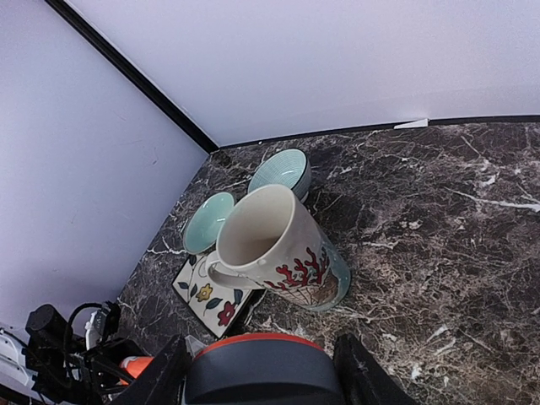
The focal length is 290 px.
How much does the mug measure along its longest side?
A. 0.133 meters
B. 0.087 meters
A. 0.133 meters
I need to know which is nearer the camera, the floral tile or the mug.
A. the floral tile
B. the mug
B. the mug
